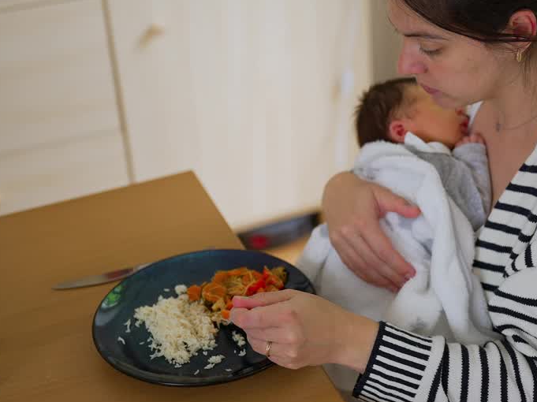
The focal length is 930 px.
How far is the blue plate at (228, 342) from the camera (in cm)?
118.3
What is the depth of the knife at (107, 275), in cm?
131.9
